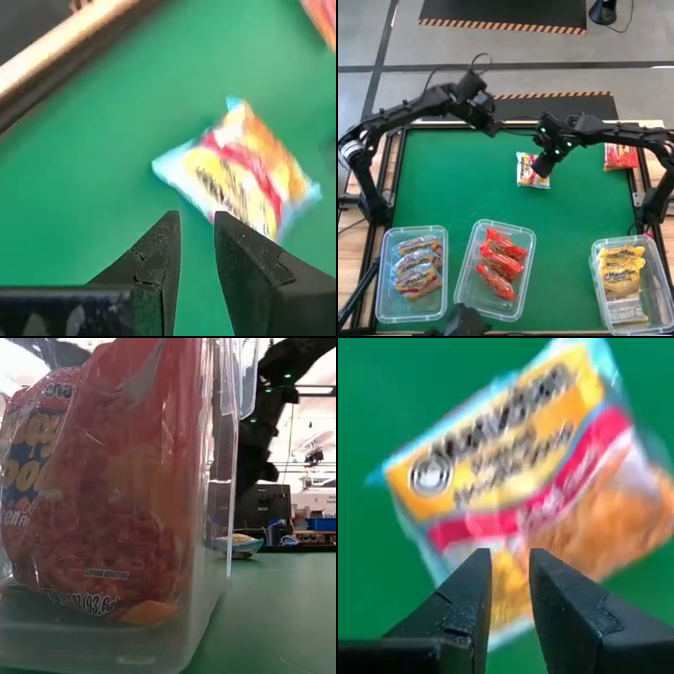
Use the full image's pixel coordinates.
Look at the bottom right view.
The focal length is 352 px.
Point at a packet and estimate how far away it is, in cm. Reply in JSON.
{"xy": [540, 466], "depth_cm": 17.2}
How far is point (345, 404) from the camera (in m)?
0.232
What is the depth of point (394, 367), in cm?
22.4
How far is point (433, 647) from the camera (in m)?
0.036
